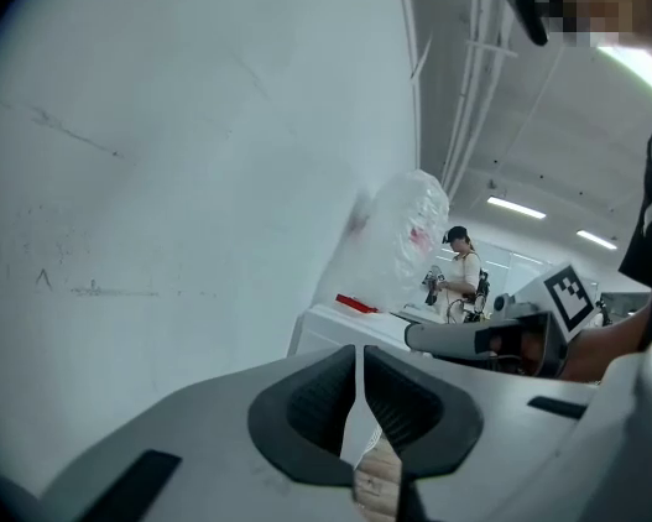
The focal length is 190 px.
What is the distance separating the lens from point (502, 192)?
2472 millimetres

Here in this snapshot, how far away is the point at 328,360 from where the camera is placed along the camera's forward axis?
90 millimetres

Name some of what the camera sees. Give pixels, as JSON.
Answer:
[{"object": "distant person", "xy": [459, 276]}]

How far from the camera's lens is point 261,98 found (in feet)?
0.671

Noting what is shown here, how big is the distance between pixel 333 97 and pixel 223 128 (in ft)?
0.882

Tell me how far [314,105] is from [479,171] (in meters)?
3.689

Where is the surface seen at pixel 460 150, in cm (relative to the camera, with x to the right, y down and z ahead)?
(153.9, -132.1, 164.4)

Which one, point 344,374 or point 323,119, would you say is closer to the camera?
point 344,374

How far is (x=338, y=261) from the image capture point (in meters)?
0.577

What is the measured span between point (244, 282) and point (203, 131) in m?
0.219

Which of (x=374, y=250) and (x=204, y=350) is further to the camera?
(x=374, y=250)

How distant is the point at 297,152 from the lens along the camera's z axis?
1.006 feet

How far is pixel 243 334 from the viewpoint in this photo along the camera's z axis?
0.322 meters

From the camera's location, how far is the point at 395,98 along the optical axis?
0.620 meters

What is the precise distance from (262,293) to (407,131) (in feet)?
3.953

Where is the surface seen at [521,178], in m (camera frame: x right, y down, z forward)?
(3.312, -1.451, 2.014)

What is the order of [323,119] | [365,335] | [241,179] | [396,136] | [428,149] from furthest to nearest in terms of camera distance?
[428,149] → [396,136] → [365,335] → [323,119] → [241,179]

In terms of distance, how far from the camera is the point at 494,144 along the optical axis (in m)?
1.868
